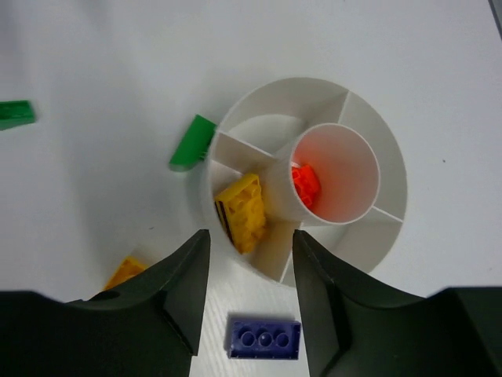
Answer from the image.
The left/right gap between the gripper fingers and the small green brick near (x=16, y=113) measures 18.3 cm left.
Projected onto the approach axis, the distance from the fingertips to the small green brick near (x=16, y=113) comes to 12.3 cm.
